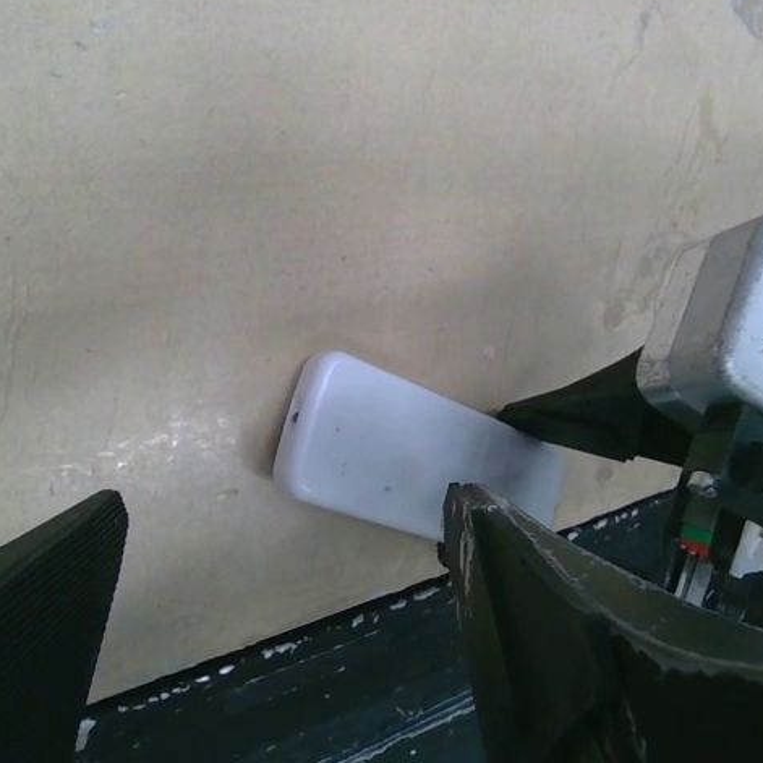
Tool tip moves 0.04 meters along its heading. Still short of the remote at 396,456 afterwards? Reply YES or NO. YES
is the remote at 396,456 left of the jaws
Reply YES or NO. NO
